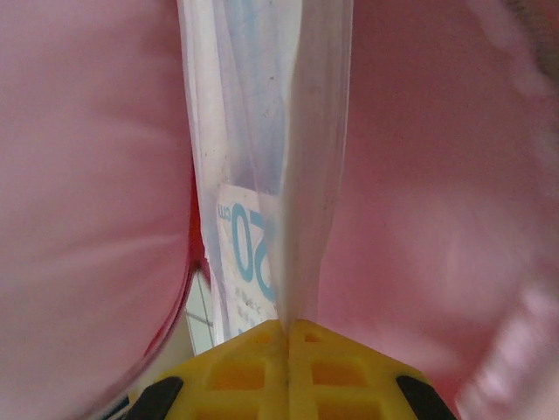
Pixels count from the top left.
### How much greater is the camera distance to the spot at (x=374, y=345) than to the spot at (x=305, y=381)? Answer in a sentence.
Compared with the spot at (x=305, y=381), the spot at (x=374, y=345) is farther from the lens by 178 mm.

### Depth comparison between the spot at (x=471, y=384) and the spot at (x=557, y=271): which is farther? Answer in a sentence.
Between the spot at (x=471, y=384) and the spot at (x=557, y=271), the more distant from the lens is the spot at (x=471, y=384).

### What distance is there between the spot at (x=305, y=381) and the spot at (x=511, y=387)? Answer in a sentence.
The spot at (x=511, y=387) lies at a distance from the spot at (x=305, y=381) of about 161 mm.

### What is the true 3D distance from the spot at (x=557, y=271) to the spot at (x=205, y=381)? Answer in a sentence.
The direct distance between the spot at (x=557, y=271) and the spot at (x=205, y=381) works out to 152 mm.

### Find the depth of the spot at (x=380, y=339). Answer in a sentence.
In this image, the depth of the spot at (x=380, y=339) is roughly 234 mm.

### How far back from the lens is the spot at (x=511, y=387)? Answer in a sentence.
The distance between the lens and the spot at (x=511, y=387) is 168 mm.

